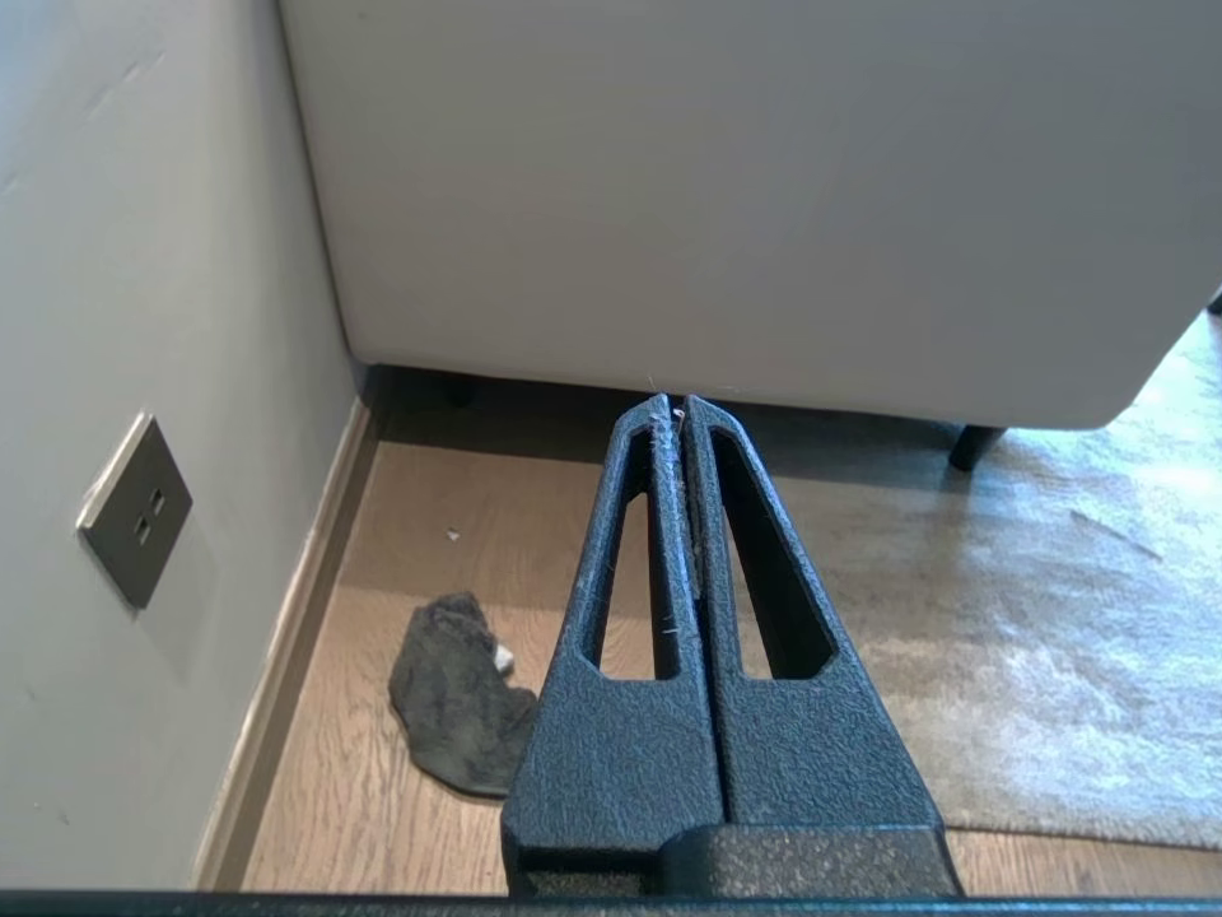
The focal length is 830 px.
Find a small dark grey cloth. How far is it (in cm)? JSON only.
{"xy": [466, 715], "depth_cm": 75.5}
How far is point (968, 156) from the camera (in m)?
0.672
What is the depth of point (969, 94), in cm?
63.4
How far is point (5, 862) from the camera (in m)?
0.404
